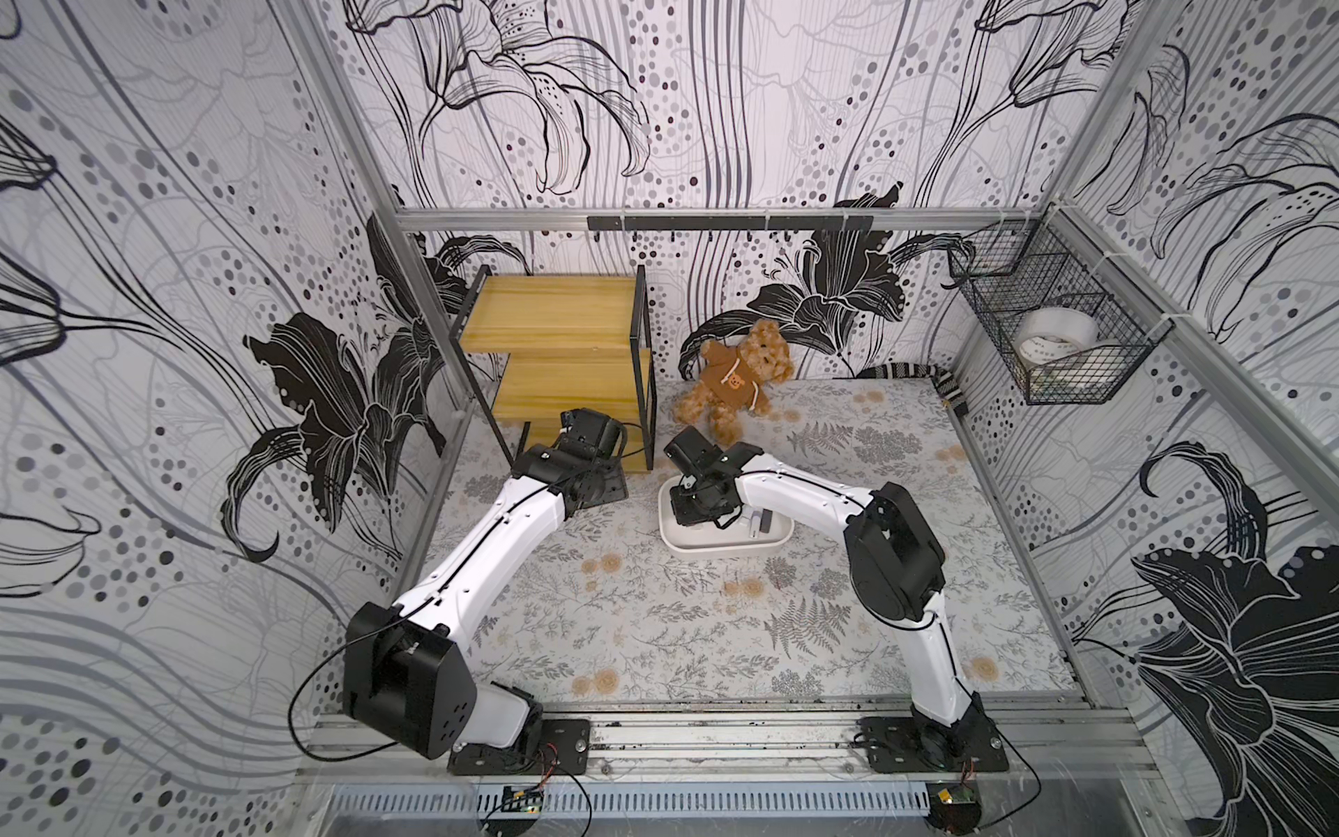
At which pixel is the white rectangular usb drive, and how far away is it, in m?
(761, 609), 0.885 m
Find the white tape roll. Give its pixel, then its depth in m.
(1048, 332), 0.729 m
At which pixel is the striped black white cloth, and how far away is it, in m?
(946, 383), 1.231 m
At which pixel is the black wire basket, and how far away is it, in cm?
(1043, 289), 91.7 cm
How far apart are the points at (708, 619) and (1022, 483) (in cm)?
69.8
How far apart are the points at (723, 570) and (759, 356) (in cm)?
45.7
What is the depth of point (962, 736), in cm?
64.9
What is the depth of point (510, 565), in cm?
50.4
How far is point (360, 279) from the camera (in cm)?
86.6
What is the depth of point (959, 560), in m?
0.945
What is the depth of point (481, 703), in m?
0.545
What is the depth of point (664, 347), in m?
1.202
